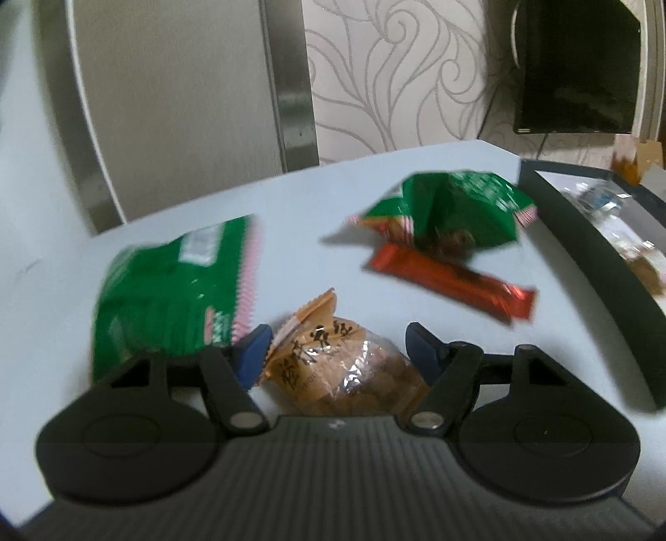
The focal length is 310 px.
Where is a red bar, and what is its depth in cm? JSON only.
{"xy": [450, 279], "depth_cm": 20.4}
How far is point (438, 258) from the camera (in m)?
0.220
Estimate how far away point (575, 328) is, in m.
0.164
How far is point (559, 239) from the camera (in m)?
0.238
